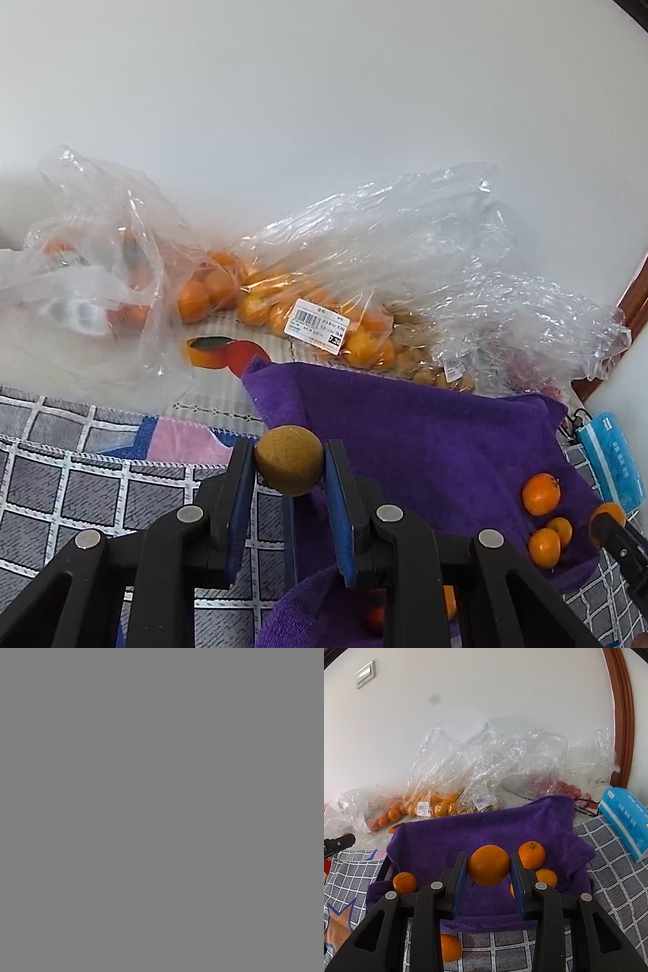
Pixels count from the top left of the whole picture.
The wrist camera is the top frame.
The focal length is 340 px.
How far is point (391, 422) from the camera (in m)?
0.278
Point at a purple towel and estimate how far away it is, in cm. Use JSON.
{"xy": [404, 433], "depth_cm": 28.0}
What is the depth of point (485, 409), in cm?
30.5
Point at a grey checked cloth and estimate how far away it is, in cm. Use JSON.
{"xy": [18, 488], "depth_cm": 15.4}
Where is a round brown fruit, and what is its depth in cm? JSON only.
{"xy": [289, 458], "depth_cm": 10.7}
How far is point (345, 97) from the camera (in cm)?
25.6
